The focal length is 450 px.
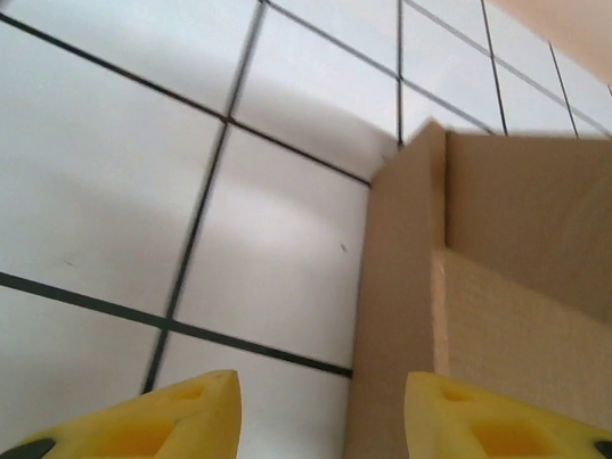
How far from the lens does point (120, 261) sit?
6.22 inches

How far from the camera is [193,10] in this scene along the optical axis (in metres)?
0.232

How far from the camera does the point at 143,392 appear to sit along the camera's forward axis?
5.62 inches

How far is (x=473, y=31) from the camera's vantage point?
15.36 inches

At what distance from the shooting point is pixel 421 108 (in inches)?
11.57

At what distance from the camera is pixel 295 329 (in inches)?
7.03

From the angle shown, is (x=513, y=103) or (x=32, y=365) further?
(x=513, y=103)

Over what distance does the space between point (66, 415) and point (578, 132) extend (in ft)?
1.461

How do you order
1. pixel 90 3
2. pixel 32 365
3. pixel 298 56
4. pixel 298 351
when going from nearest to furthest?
pixel 32 365, pixel 298 351, pixel 90 3, pixel 298 56

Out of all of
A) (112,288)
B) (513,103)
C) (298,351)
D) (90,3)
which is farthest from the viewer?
(513,103)

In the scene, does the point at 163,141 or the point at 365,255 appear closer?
the point at 163,141

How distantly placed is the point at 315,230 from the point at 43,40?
13.6 cm

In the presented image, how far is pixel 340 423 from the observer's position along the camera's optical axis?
0.558ft

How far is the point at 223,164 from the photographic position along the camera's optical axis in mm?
198

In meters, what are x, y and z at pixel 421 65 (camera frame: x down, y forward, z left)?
(-0.117, 0.319, -0.082)

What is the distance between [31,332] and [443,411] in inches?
4.82

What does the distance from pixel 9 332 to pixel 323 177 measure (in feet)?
0.469

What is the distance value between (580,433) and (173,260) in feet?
0.450

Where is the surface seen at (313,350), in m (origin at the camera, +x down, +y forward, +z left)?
(0.048, 0.178, -0.003)

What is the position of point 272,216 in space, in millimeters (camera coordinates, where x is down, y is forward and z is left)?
(-5, 198, 14)

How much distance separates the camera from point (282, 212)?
0.660 feet

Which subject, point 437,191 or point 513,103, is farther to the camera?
point 513,103

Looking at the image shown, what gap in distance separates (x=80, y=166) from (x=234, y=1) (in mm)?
141
